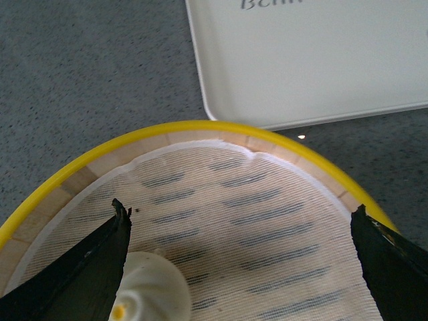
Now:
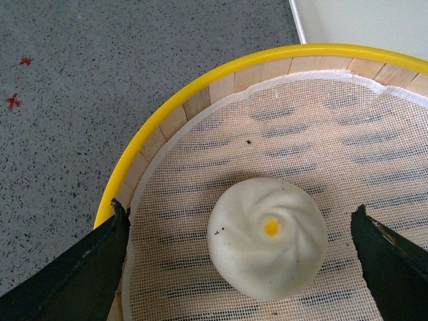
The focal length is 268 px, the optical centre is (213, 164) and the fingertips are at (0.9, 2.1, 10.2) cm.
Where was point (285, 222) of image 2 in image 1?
[133, 304]
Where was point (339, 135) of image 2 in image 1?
[221, 198]
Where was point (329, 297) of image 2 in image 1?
out of view
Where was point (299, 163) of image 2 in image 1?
[182, 229]
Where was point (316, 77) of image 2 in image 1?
[196, 146]
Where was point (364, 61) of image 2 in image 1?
[230, 133]
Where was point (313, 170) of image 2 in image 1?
[194, 235]
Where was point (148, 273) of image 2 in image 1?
out of view
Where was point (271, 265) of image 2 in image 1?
out of view
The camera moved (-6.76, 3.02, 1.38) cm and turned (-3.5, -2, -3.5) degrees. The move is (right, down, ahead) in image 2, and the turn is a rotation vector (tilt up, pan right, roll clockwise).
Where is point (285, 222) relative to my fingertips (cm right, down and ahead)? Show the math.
In image 1: (133, 304)
Lens distortion: small
Without the rotation = (133, 304) rotated by (3.5, 2, 3.5) degrees = (138, 278)
Disparity in x = 138 − 285 = -147 px
Pixels from centre = 138 − 213 = -75 px
Depth = (focal length × move right − pixels from centre × move ahead) ÷ disparity = (268 × (-6.76) − (-75) × 1.38) ÷ (-147) = (-1811.68 − (-103.5)) ÷ (-147) = -1708.18 ÷ (-147) = 11.6 cm
Right of the camera = (x − centre x) × depth ÷ focal length = (285 − 213) × 11.6 ÷ 268 = 3.1 cm
Down from the camera = (y − centre y) × depth ÷ focal length = (222 − 164) × 11.6 ÷ 268 = 2.5 cm
Offset = (right, down, depth) − fingertips = (3.1, 2.5, 11.6) − (0.9, 2.1, 10.2) = (2.2, 0.4, 1.4) cm
Is that point where the fingertips would close? maybe
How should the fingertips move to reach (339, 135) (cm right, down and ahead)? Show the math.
In image 1: (221, 198)
Lens distortion: small
Without the rotation = (221, 198) rotated by (3.5, 2, 3.5) degrees = (229, 182)
Disparity in x = 229 − 339 = -110 px
Pixels from centre = 229 − 213 = 16 px
Depth = (focal length × move right − pixels from centre × move ahead) ÷ disparity = (268 × (-6.76) − 16 × 1.38) ÷ (-110) = (-1811.68 − 22.08) ÷ (-110) = -1833.76 ÷ (-110) = 16.7 cm
Right of the camera = (x − centre x) × depth ÷ focal length = (339 − 213) × 16.7 ÷ 268 = 7.9 cm
Down from the camera = (y − centre y) × depth ÷ focal length = (135 − 164) × 16.7 ÷ 268 = -1.8 cm
Offset = (right, down, depth) − fingertips = (7.9, -1.8, 16.7) − (0.9, 2.1, 10.2) = (7.0, -3.9, 6.5) cm
Is that point where the fingertips would close? no
